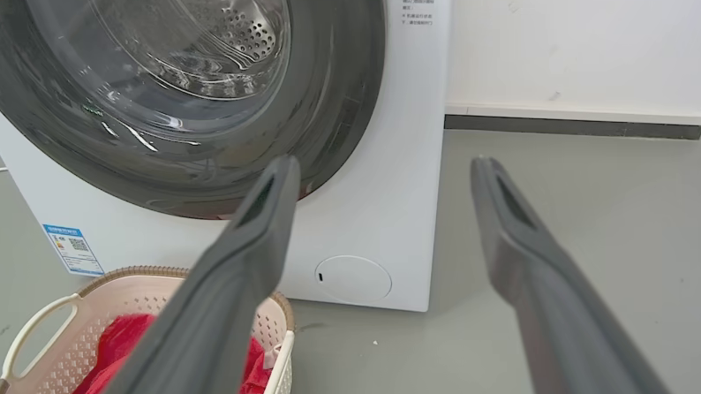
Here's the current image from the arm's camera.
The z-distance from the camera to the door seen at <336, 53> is 0.385 m.
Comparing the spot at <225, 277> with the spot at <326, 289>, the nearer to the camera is the spot at <225, 277>.
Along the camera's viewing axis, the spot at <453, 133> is 1.108 m out.
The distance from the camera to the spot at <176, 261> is 0.692 m.
